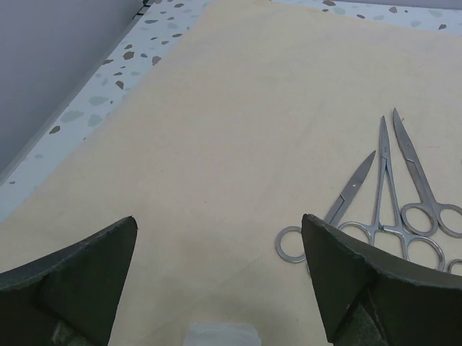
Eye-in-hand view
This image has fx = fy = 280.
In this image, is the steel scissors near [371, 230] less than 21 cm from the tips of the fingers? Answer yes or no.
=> Yes.
